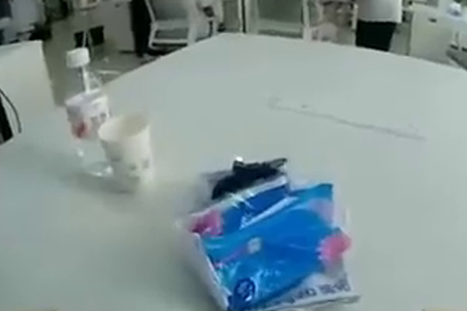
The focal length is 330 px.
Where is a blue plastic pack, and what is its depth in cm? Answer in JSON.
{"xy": [272, 244], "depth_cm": 27.3}
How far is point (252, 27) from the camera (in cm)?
247.7
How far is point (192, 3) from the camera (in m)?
2.499
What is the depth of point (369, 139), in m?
0.495
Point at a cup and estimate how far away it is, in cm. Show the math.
Position in the image: (130, 174)
Edges: (107, 155), (151, 150)
Size in the image = sqrt((151 - 107)^2 + (155 - 150)^2) = 44 px
Physical size ≈ 5.3 cm
Distance from the camera = focal length * physical size / size in the image = 330 * 5.3 / 44 = 39.8 cm
